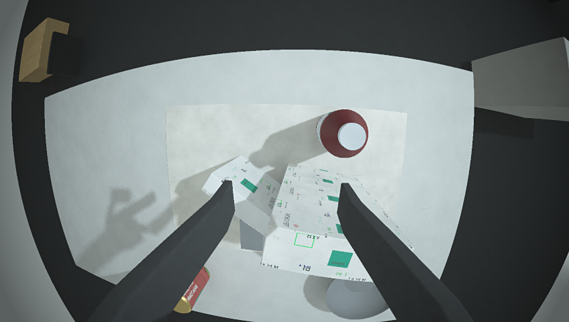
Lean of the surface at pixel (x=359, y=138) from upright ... 90 degrees
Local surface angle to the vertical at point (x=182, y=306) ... 90 degrees
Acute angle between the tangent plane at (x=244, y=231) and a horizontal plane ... 0 degrees
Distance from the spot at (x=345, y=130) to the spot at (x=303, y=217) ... 4 inches
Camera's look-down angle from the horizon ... 78 degrees
